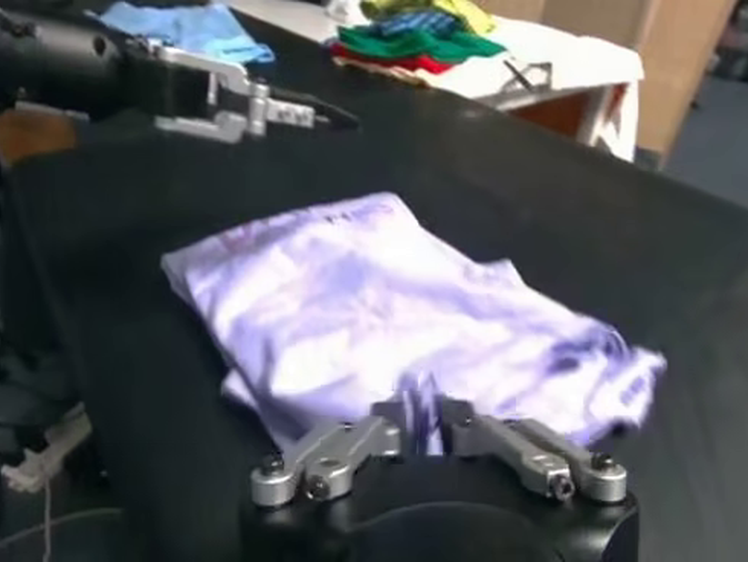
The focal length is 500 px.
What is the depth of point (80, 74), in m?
0.25
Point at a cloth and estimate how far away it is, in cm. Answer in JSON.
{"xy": [351, 313], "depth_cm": 30.9}
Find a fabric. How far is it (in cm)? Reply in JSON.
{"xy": [460, 46], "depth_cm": 90.1}
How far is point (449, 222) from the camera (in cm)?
46.9
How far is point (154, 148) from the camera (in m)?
0.58
